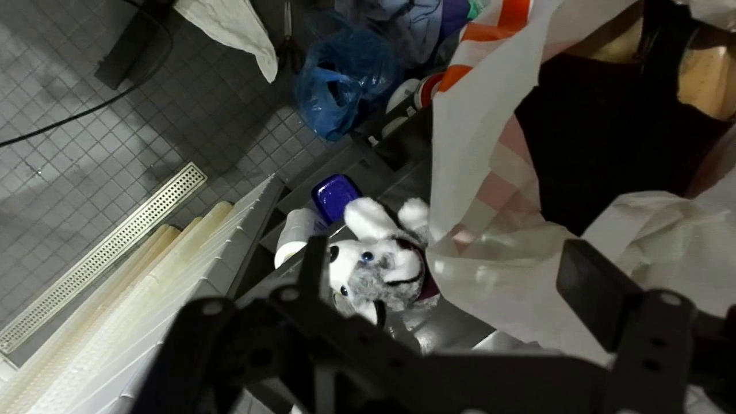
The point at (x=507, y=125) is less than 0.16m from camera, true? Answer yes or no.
No

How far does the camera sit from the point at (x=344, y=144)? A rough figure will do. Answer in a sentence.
The camera is separated from the point at (x=344, y=144) by 123cm.

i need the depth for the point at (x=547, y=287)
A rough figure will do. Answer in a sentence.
From the viewpoint of this photo, the point at (x=547, y=287) is 22cm away.

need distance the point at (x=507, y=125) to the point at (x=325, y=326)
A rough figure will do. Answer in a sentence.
Going straight from the point at (x=507, y=125) to the point at (x=325, y=326) covers 24cm.

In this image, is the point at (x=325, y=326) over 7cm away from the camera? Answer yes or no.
Yes

